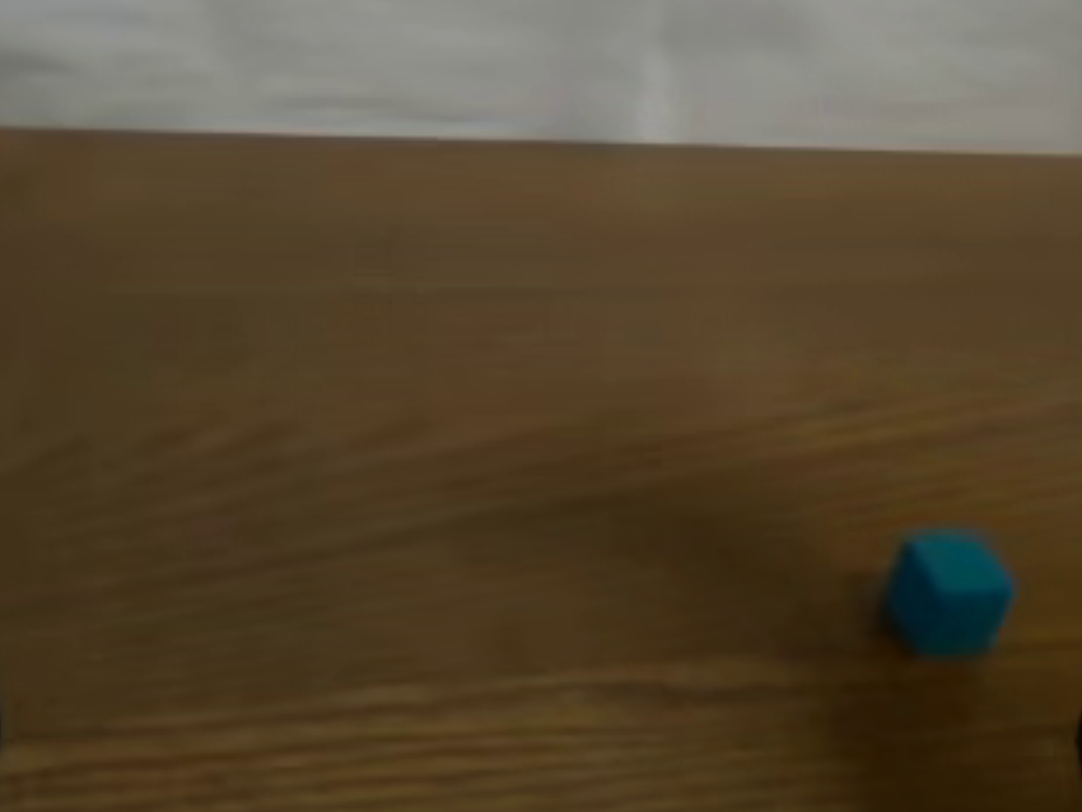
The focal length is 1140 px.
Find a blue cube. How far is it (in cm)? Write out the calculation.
Position in the image: (950, 589)
Edge pixels: (887, 593), (1010, 593)
Apparent size = 1010 - 887 = 123 px
Physical size: about 3.6 cm
Depth = focal length * physical size / apparent size = 1140 * 3.6 / 123 = 33.4 cm
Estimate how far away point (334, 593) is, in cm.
34.4
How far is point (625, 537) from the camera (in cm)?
38.3
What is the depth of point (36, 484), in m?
0.367
